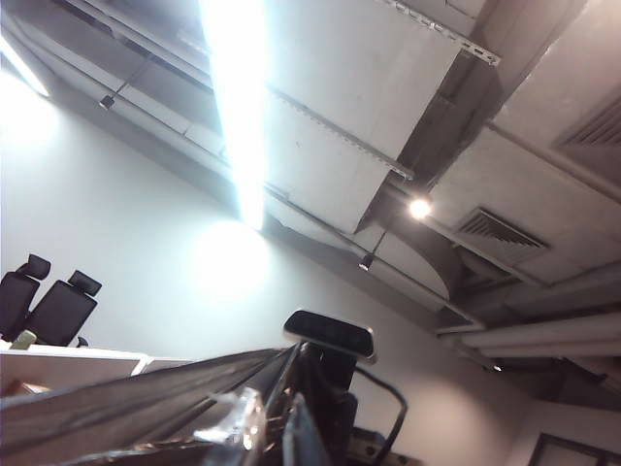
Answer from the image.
- Camera distance of the bright ceiling strip light at pixel 238,108 (m)? Digits only.
= 3.35
- How do the surface at 411,374 and the surface at 341,110 compare, which is closer to the camera?
= surface at 341,110
- Of the two, the surface at 433,374 and the surface at 308,152, which one is farther back?
= surface at 433,374
- Measured from the camera, is the surface at 394,99 farther than the surface at 160,212? (Y/N)
= N
- Tell me the distance from the camera to the surface at 366,392. Give it in m. Digits only.
= 4.67
- Find the real distance, not the image one, between the surface at 411,374 and the bright ceiling strip light at pixel 238,108. Give it in m. Digits only.
= 3.47
